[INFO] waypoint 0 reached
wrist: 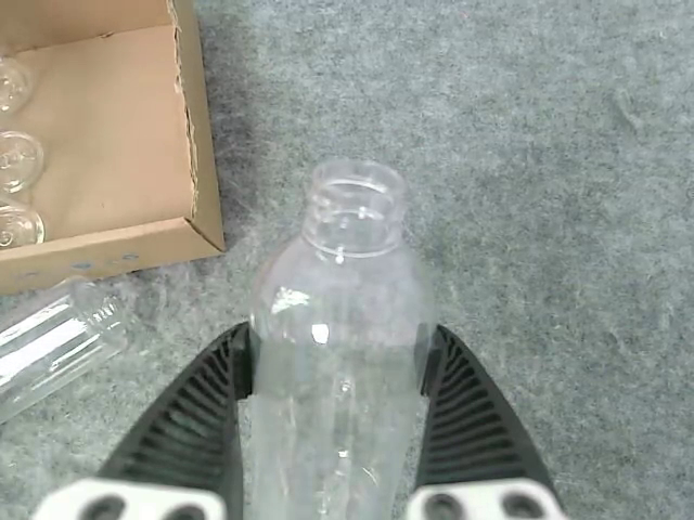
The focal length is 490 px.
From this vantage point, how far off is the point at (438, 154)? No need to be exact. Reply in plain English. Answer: Somewhere near 253 millimetres.
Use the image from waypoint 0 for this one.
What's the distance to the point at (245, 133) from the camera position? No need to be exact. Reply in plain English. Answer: Somewhere near 264 millimetres.
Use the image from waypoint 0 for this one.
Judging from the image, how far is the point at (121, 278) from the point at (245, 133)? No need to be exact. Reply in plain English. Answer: It's about 100 millimetres.
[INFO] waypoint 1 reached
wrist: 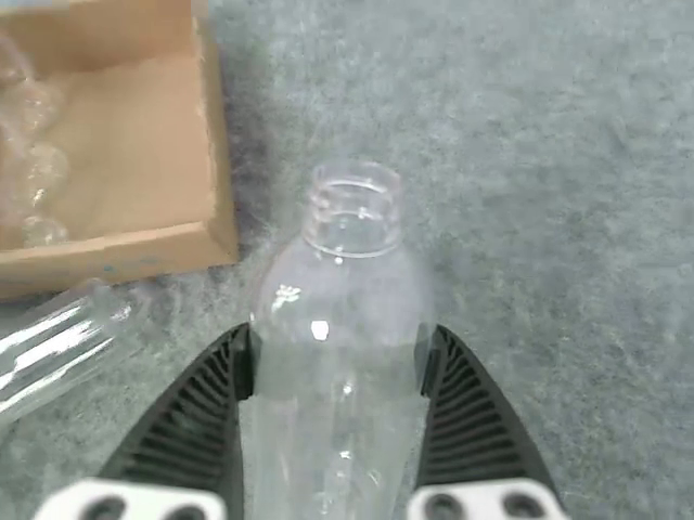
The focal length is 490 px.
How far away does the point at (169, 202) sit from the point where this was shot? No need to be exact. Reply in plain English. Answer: Its depth is about 274 millimetres.
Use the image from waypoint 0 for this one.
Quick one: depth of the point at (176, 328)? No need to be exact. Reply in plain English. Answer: About 249 millimetres from the camera.
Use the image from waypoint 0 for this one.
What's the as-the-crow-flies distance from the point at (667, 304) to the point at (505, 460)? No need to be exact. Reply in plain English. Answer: approx 188 millimetres
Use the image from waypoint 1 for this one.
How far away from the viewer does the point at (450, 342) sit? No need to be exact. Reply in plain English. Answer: That's 126 millimetres.
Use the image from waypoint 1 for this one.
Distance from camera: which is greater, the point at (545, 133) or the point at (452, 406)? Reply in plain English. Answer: It would be the point at (545, 133).
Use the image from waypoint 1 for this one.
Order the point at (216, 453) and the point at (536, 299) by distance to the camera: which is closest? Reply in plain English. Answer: The point at (216, 453), by the look of it.
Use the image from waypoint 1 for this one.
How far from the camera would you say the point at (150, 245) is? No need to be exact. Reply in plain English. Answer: The point at (150, 245) sits about 219 millimetres away.
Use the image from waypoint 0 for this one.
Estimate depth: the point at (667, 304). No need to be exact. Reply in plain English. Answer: 230 millimetres or so.
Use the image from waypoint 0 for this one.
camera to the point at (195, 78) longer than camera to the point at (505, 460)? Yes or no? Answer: Yes.
